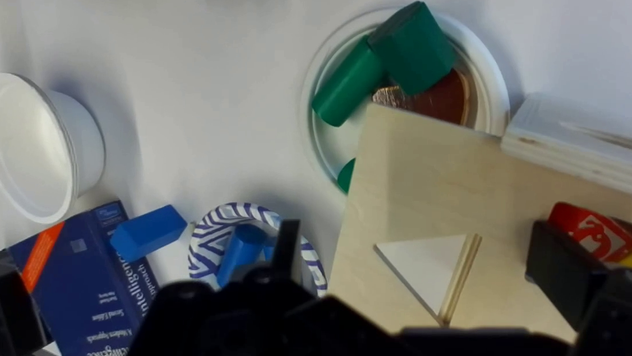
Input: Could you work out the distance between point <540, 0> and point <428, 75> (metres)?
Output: 0.081 metres
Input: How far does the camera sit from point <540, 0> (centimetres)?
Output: 24.6 centimetres
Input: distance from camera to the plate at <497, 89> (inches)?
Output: 9.7 inches
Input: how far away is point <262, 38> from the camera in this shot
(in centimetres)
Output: 34.4 centimetres
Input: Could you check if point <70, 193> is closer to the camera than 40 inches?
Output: yes
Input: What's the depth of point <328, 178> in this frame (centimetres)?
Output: 33.7 centimetres
